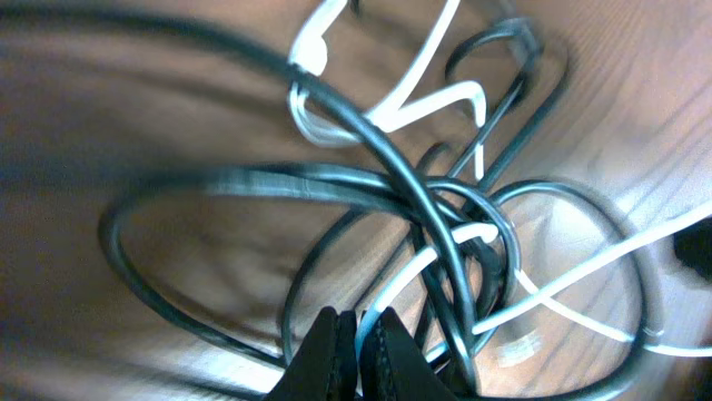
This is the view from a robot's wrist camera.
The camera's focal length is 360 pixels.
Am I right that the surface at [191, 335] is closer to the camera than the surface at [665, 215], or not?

yes

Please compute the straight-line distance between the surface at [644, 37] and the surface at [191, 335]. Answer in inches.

It comes to 17.1 inches.

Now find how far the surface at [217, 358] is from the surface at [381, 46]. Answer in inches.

roughly 6.8 inches

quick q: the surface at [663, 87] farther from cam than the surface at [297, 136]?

yes

